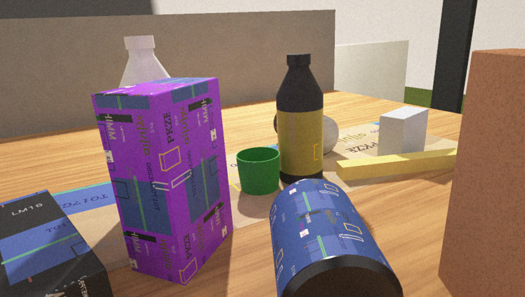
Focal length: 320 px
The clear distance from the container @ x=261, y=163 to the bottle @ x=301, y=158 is 0.5 cm.
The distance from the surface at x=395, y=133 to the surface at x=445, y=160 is 7.4 cm.
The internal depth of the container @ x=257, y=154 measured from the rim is 4.1 cm.
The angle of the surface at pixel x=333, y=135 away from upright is 0 deg.
